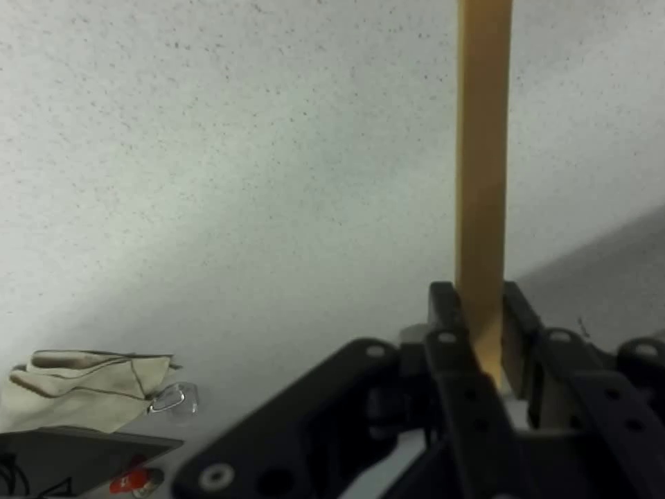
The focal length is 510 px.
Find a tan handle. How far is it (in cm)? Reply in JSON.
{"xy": [484, 138], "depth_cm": 14.1}
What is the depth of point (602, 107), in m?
0.390
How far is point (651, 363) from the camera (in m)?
0.115
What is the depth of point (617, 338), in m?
0.529
